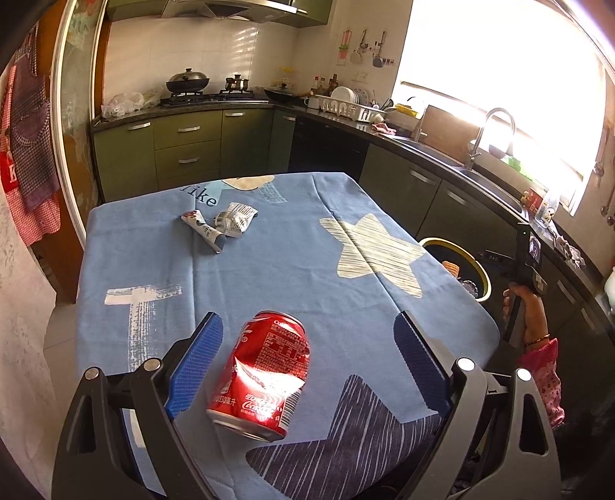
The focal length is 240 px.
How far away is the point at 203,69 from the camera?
51.50 inches

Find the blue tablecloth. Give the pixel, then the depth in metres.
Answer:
(291, 269), 0.335 metres

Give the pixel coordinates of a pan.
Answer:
(188, 82)

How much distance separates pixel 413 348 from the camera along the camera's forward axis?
0.09 m

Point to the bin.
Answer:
[480, 269]

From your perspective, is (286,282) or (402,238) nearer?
(286,282)

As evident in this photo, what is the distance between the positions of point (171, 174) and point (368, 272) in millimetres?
1448

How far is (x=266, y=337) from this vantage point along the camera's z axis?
18.4 centimetres

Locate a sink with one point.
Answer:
(430, 151)

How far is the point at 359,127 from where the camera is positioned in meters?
1.07

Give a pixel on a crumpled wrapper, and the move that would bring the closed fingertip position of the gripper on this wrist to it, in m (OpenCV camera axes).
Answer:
[236, 217], offset (-0.109, -0.092, 0.230)

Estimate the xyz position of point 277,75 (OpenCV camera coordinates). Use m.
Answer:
(-0.255, -1.623, 1.707)

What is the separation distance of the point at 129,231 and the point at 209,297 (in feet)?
0.68

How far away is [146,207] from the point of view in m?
0.36

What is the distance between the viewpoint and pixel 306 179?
20.96 inches

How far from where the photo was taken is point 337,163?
47.36 inches

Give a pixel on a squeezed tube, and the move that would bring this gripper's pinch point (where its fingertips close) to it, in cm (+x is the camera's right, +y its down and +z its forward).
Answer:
(203, 230), offset (-14.9, -6.8, 19.3)

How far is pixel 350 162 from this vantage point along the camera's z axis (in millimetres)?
1132

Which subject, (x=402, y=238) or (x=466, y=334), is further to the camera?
(x=402, y=238)

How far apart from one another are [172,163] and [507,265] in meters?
1.65

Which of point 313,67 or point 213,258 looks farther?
point 313,67

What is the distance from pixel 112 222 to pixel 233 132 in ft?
4.33

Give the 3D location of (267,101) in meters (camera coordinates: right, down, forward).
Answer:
(-0.272, -1.089, 1.437)
